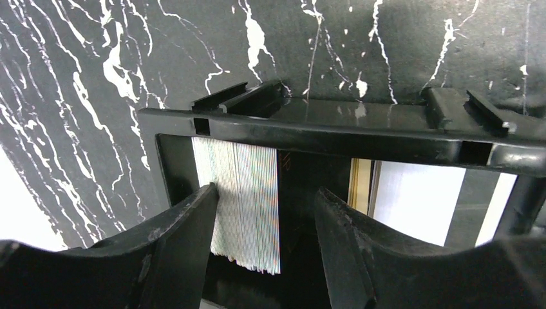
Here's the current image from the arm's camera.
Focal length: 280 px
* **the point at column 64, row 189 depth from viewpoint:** 33.1 cm
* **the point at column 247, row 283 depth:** 16.5 cm
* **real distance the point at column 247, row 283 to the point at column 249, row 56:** 13.8 cm
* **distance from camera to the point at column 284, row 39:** 15.9 cm
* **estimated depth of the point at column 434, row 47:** 13.3 cm
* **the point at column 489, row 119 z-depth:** 9.7 cm
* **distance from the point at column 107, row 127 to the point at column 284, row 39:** 18.5 cm
